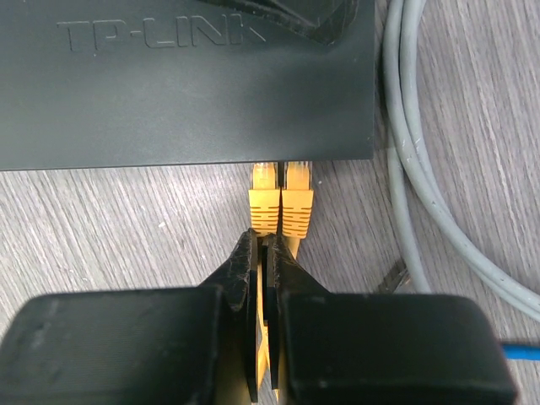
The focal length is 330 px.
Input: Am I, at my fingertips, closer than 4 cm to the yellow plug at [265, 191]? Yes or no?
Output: Yes.
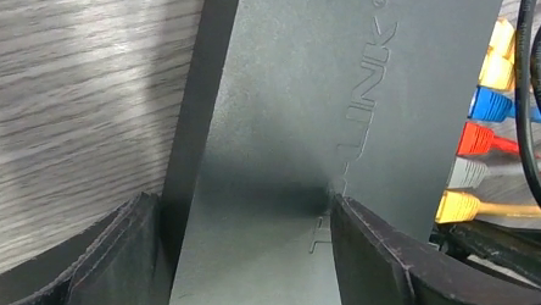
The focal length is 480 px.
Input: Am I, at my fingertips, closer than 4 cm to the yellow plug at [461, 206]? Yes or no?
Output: No.
